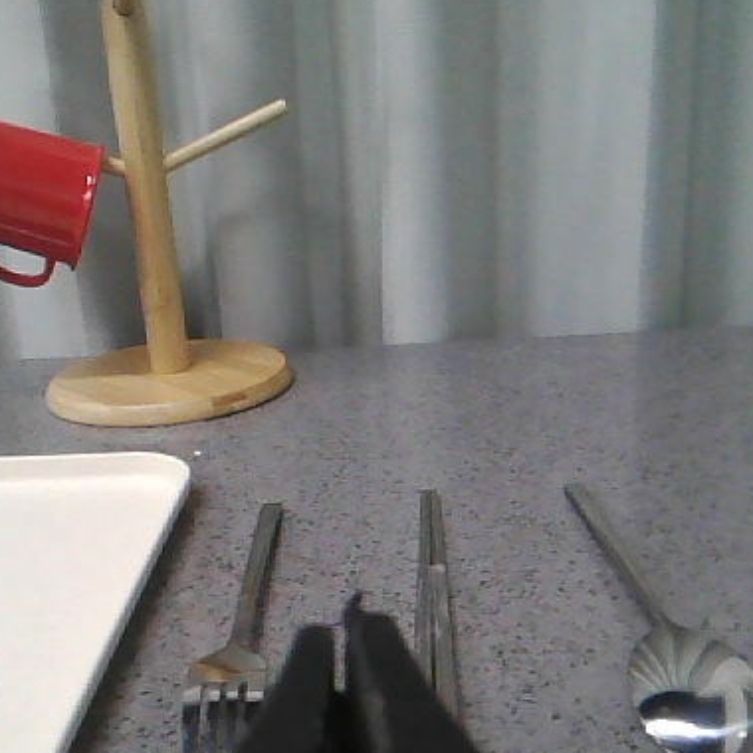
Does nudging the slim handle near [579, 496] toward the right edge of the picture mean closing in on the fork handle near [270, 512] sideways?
no
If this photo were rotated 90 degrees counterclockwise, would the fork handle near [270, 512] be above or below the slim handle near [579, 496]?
below
